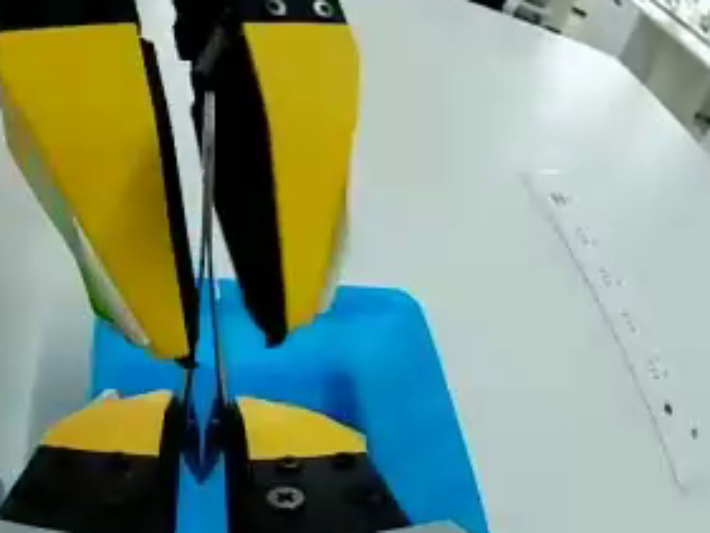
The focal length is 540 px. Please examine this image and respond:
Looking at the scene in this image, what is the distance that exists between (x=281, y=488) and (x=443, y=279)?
0.243 m

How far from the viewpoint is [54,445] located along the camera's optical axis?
79mm

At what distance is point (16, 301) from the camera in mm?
192

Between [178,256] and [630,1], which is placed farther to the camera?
[630,1]

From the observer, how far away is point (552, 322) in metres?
0.331

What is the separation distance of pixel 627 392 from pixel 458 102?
0.307m

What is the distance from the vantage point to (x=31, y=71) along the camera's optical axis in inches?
2.26

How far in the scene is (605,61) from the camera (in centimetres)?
90.9

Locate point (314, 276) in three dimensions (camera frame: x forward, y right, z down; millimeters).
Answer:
(81, -6, 2)

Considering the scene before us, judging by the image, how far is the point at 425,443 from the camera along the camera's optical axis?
19.3 centimetres

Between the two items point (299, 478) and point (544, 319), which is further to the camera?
point (544, 319)

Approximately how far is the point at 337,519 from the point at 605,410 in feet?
0.910

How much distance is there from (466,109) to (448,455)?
0.373m

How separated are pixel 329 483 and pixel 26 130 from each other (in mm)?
72

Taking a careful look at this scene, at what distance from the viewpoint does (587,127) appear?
1.961 ft

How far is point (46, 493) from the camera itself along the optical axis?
0.217 feet

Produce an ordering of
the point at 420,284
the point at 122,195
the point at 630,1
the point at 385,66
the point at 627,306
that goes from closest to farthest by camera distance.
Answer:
1. the point at 122,195
2. the point at 420,284
3. the point at 627,306
4. the point at 385,66
5. the point at 630,1

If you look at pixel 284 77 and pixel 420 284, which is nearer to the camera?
pixel 284 77

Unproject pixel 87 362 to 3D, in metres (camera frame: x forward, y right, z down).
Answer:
(0.193, -0.104, 0.042)

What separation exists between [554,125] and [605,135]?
109 millimetres

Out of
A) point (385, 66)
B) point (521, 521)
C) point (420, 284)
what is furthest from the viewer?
point (385, 66)

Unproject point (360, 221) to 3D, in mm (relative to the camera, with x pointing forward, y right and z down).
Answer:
(319, 3, -27)

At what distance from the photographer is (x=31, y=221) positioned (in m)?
0.219
